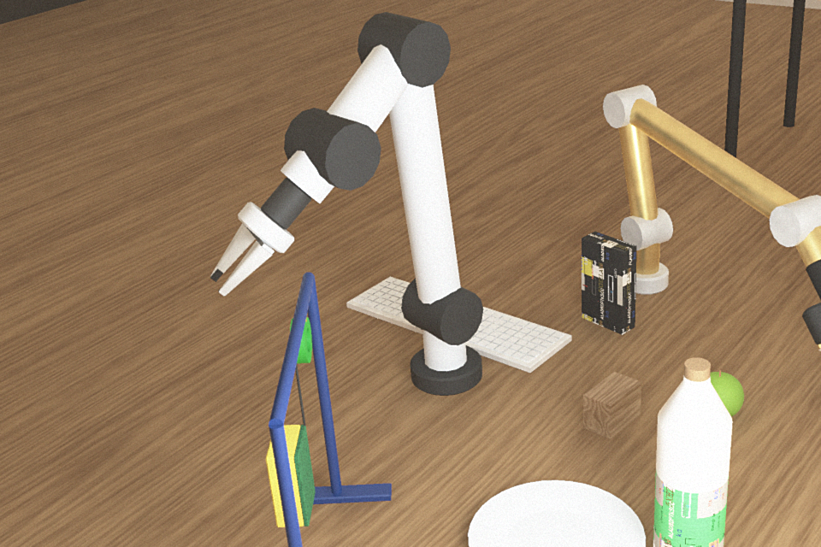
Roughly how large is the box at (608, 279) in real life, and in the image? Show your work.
Physical span ≈ 17.3 cm
Edge pixels: (607, 328), (609, 236)
Span in pixels = √((609 − 607)² + (328 − 236)²) = 92 px
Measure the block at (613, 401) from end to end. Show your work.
Physical span ≈ 11.4 cm
Edge pixels: (583, 427), (639, 381)
Span in pixels = √((639 − 583)² + (427 − 381)²) = 72 px
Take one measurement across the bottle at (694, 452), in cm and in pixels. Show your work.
Physical span ≈ 8.5 cm
Edge pixels: (657, 451), (730, 454)
Span in pixels = √((730 − 657)² + (454 − 451)²) = 73 px
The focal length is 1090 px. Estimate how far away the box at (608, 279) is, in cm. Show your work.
Depth = focal length × physical span / span in pixels = 1090 × 17.3 / 92 = 205.0 cm
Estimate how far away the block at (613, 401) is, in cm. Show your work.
Depth = focal length × physical span / span in pixels = 1090 × 11.4 / 72 = 172.6 cm
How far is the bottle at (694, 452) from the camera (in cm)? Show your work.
Depth = focal length × physical span / span in pixels = 1090 × 8.5 / 73 = 126.9 cm
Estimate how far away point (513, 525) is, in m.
1.522
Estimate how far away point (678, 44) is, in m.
3.587
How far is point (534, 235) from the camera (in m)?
2.367
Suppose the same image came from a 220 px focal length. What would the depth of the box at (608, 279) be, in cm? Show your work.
Depth = focal length × physical span / span in pixels = 220 × 17.3 / 92 = 41.4 cm
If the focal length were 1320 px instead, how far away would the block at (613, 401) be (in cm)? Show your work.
Depth = focal length × physical span / span in pixels = 1320 × 11.4 / 72 = 209.0 cm
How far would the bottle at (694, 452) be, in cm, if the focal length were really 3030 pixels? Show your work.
Depth = focal length × physical span / span in pixels = 3030 × 8.5 / 73 = 352.8 cm
